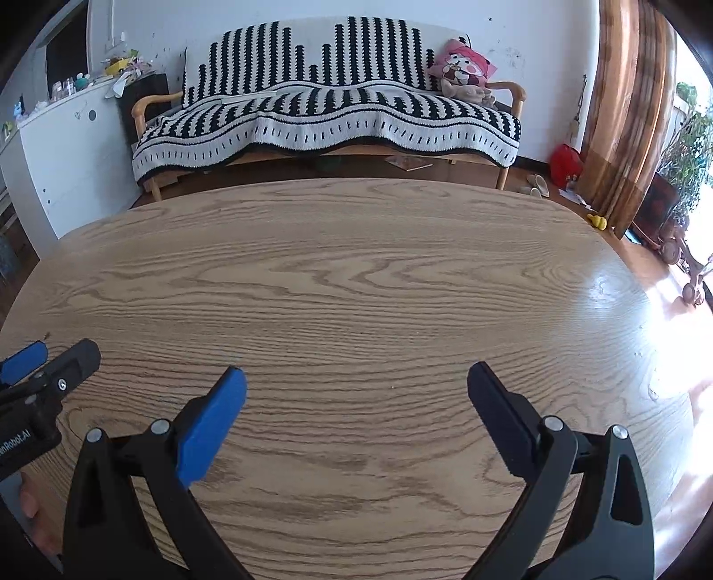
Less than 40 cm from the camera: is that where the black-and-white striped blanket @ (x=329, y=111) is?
no
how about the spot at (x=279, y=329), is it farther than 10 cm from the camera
yes
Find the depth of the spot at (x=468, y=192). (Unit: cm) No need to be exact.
about 37 cm
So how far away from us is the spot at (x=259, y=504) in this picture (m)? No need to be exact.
about 0.12 m
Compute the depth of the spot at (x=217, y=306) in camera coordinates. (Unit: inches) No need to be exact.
about 9 in
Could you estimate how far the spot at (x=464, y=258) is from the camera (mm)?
about 267 mm
